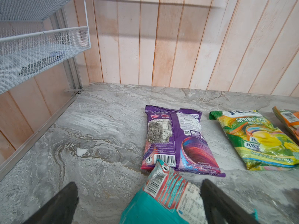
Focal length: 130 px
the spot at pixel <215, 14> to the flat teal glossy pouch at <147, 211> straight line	459 millimetres.
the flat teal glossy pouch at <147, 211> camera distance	145 millimetres.
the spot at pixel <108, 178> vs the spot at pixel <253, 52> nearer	The spot at pixel <108, 178>.
